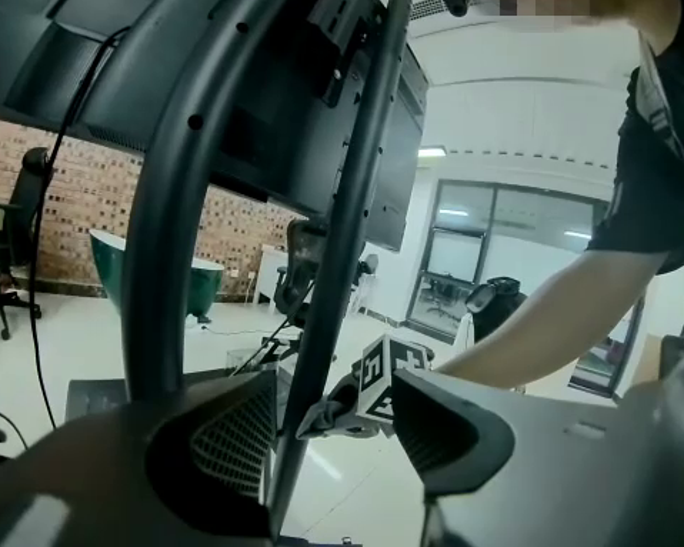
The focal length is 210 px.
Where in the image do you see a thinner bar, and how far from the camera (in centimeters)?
(339,264), 27.6 centimeters

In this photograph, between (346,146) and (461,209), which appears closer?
(346,146)

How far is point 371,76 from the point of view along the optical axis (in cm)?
25.7

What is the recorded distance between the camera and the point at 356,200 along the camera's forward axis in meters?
0.27

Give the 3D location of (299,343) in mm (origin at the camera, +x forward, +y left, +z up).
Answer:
(1678, 344, -568)

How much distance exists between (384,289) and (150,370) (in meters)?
3.60

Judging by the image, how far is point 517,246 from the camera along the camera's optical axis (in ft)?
9.05

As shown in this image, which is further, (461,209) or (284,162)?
(461,209)

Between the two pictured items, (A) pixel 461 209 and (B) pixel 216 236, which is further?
(A) pixel 461 209

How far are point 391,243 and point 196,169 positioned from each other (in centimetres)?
52.2

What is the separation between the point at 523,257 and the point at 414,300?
1.85 meters

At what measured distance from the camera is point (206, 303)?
74.49 inches

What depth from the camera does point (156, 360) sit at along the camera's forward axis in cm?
12.6

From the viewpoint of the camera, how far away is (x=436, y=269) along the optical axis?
344.7cm

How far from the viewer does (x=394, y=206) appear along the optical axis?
0.60 metres

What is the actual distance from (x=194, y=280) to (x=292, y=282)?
1.03m

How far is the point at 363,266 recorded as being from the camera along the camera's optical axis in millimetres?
3303

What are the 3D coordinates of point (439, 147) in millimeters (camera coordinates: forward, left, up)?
(2306, -1200, 1537)
